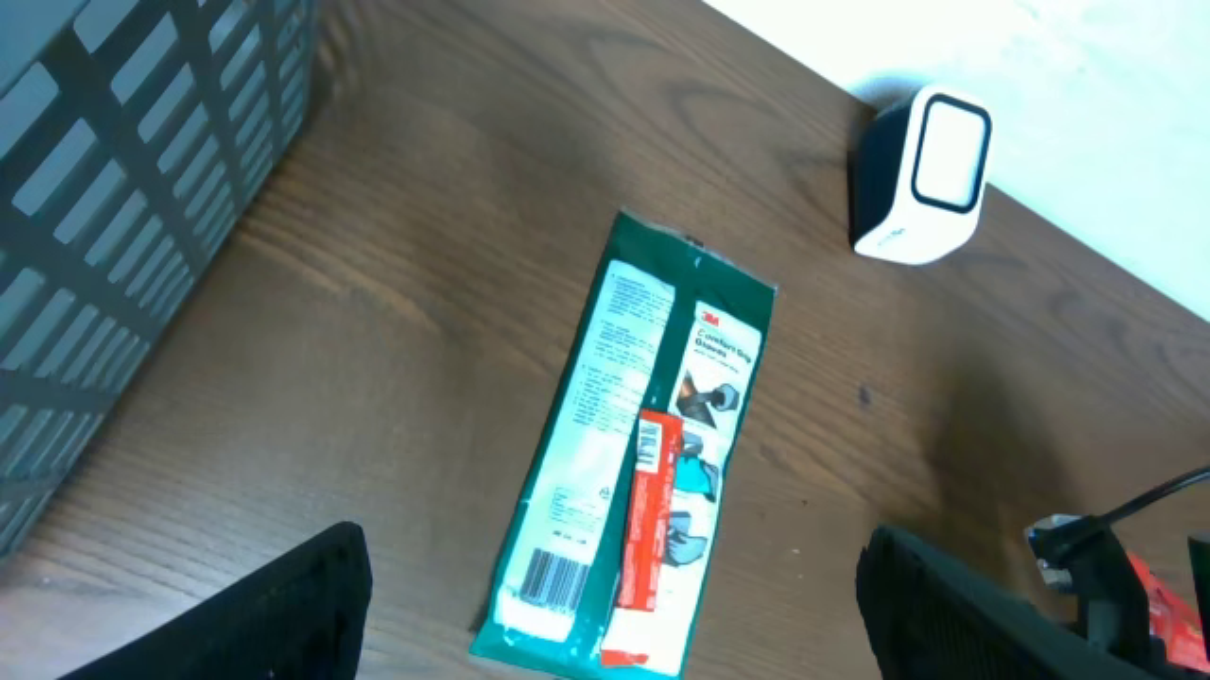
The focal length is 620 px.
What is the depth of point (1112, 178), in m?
0.562
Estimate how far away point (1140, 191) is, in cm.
56.7
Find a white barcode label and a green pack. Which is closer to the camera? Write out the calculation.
White barcode label: pixel (556, 575), depth ≈ 36.7 cm
Green pack: pixel (674, 322), depth ≈ 43.1 cm
Comparison: 36.7 < 43.1
Closer: white barcode label
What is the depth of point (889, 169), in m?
0.482
